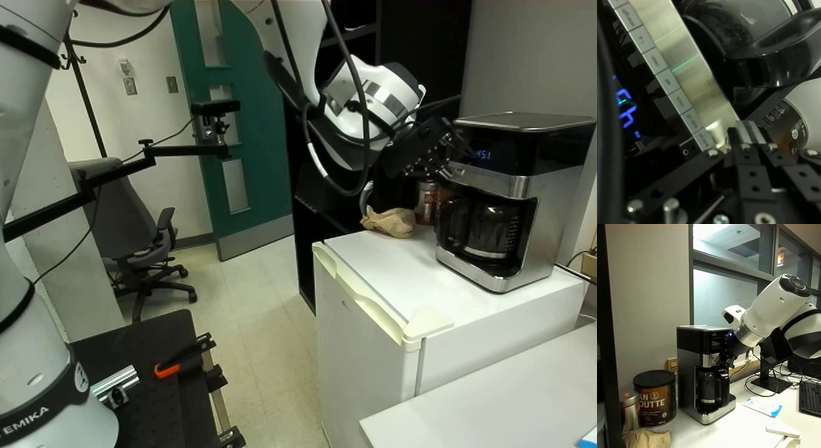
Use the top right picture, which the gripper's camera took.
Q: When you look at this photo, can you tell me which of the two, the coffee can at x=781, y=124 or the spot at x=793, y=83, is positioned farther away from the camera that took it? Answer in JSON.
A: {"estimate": "coffee can at x=781, y=124"}
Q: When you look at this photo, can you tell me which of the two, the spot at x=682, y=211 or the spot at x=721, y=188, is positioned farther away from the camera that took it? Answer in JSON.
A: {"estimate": "spot at x=721, y=188"}
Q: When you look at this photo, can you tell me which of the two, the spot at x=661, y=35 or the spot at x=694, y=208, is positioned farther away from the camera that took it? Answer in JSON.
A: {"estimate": "spot at x=661, y=35"}
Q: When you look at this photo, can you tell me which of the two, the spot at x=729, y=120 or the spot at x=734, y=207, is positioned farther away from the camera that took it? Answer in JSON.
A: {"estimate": "spot at x=729, y=120"}
